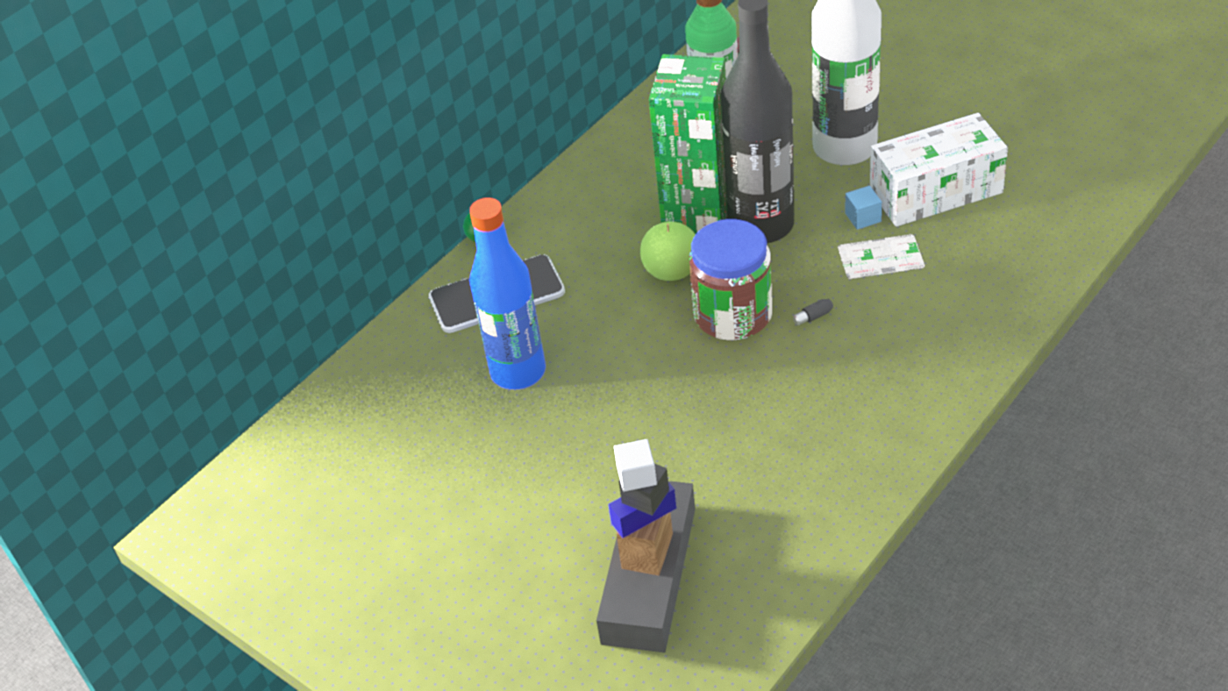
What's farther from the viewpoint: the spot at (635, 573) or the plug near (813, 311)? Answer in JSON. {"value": "plug near (813, 311)"}
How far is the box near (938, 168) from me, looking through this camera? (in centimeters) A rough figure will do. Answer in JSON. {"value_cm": 181}
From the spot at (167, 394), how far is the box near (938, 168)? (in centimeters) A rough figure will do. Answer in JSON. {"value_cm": 97}
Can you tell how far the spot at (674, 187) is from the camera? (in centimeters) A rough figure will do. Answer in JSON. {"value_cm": 182}
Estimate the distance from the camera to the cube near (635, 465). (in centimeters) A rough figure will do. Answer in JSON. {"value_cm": 141}
